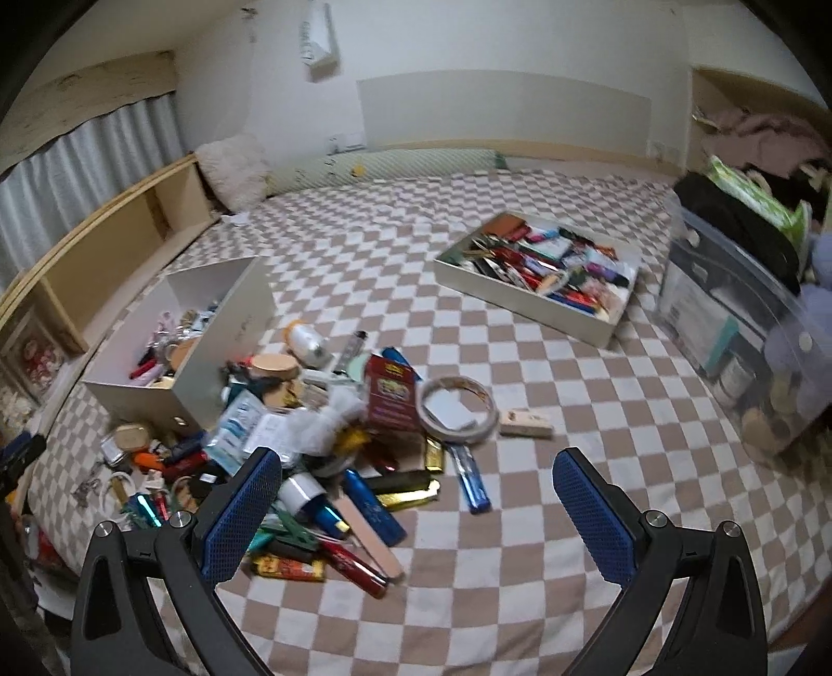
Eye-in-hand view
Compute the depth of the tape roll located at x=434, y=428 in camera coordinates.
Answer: around 12.5 in
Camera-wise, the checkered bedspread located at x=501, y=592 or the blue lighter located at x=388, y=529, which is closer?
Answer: the checkered bedspread
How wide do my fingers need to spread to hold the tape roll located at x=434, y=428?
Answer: around 3.5 in
